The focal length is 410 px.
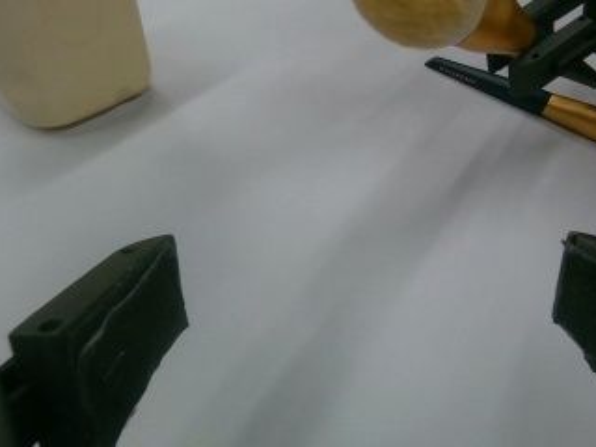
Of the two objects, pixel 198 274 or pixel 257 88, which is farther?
pixel 257 88

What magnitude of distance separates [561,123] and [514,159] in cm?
6.2

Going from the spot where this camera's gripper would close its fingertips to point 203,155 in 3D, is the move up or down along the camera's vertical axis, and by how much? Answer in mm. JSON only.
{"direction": "up", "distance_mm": 47}

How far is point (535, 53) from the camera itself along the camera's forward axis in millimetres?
183

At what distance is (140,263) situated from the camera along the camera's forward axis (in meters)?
0.080

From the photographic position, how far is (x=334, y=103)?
281 millimetres

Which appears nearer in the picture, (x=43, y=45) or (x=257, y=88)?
(x=43, y=45)

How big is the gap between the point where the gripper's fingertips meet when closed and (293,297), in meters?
0.083

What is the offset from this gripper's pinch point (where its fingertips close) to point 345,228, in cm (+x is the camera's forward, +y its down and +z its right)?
(10.3, -0.5, 0.7)

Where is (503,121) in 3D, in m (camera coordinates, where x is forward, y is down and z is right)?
(0.284, -0.074, 0.150)

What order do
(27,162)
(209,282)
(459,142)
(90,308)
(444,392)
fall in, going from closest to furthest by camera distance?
1. (90,308)
2. (444,392)
3. (209,282)
4. (27,162)
5. (459,142)

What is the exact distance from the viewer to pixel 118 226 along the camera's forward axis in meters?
0.206

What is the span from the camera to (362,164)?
0.246m

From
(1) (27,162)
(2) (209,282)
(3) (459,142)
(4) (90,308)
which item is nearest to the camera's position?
(4) (90,308)

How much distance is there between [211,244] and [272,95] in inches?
5.04

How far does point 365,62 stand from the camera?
1.041 ft

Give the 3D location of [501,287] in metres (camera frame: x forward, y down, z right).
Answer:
(0.198, 0.033, 0.104)

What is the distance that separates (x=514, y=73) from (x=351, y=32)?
19.0 cm

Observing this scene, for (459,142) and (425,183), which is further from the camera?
(459,142)

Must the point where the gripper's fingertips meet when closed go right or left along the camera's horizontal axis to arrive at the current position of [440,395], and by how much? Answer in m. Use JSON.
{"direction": "right", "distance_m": 0.041}

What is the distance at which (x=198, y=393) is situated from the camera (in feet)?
0.527

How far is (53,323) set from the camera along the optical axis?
0.063m

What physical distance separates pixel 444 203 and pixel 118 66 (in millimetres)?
205

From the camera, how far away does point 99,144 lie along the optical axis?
24.0 cm

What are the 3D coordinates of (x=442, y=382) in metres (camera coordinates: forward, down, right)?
(0.168, 0.068, 0.062)

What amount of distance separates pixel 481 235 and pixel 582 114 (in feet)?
0.468
